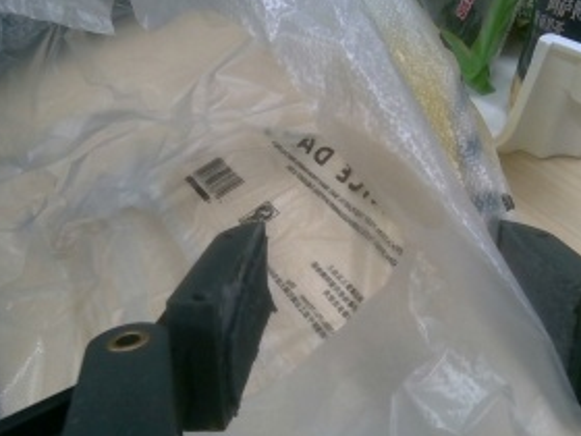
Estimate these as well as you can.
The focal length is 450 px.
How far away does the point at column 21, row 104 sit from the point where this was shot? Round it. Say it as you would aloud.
Fifteen inches.

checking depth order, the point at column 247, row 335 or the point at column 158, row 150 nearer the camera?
The point at column 247, row 335.

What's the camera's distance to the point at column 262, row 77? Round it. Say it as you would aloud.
Thirteen inches.

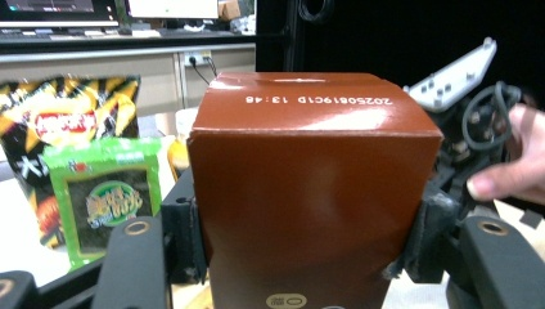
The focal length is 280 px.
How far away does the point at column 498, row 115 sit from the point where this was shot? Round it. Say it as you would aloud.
Eight inches.

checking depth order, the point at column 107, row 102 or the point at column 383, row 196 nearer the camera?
The point at column 383, row 196.

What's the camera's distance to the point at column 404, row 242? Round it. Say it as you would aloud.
Three inches.

